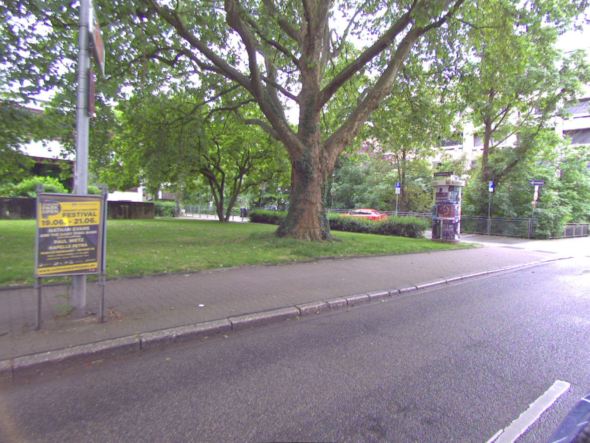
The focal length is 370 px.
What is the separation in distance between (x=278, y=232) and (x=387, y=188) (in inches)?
838

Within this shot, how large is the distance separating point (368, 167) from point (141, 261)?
1176 inches

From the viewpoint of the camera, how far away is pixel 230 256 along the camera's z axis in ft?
30.0

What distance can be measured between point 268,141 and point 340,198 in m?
14.4

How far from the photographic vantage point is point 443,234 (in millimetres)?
16307

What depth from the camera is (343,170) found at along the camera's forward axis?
36004 millimetres

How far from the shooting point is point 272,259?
363 inches

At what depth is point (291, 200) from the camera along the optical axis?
493 inches

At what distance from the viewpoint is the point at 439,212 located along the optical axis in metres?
16.4

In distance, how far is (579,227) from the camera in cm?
2861

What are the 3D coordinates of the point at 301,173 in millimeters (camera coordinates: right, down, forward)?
(203, -1525, 12142)

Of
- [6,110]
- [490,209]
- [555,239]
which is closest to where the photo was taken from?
[6,110]

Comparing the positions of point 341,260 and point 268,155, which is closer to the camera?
point 341,260

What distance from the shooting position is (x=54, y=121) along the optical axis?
1360 cm

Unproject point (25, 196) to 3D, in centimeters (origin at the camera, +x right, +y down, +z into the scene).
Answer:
(-1582, -139, 2162)

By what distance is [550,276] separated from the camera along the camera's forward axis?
9.27 meters

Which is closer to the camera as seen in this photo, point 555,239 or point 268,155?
point 555,239

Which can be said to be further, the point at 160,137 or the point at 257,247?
the point at 160,137

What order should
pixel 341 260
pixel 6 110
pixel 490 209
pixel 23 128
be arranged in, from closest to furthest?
1. pixel 341 260
2. pixel 6 110
3. pixel 23 128
4. pixel 490 209

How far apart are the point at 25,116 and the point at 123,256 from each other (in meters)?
6.31

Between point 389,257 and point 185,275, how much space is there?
6280mm

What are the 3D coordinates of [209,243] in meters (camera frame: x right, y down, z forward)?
(-2.69, 0.66, 11.48)

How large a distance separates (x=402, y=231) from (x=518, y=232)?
10597 millimetres
